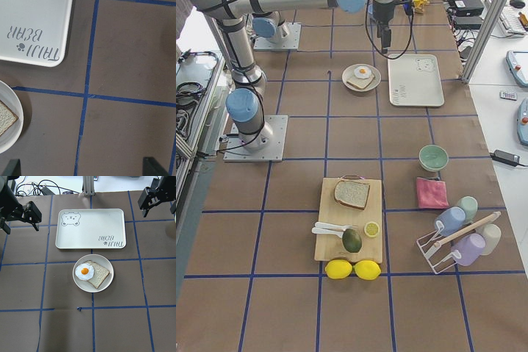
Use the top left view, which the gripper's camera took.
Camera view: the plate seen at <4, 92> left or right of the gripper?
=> Left, that's it.
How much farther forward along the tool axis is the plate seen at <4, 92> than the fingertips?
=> The plate seen at <4, 92>: 33.7 cm.
